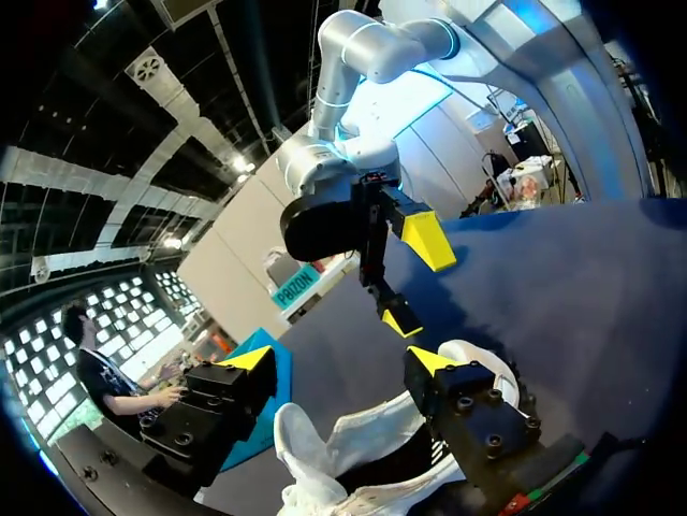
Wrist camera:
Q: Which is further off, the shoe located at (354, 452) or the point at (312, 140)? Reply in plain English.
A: Checking the shoe located at (354, 452) against the point at (312, 140), the farther from the camera turns out to be the point at (312, 140).
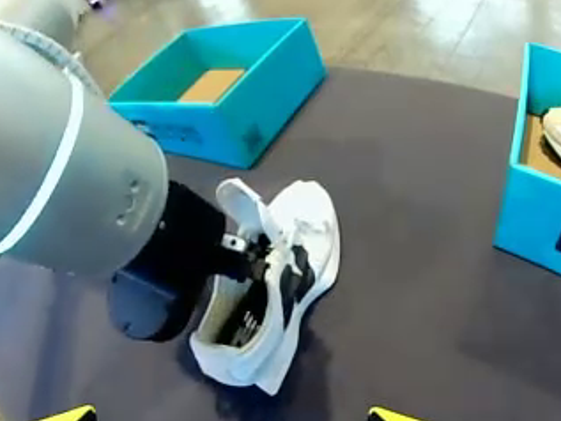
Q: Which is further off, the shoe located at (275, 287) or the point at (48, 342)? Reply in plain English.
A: Checking the shoe located at (275, 287) against the point at (48, 342), the farther from the camera turns out to be the point at (48, 342).
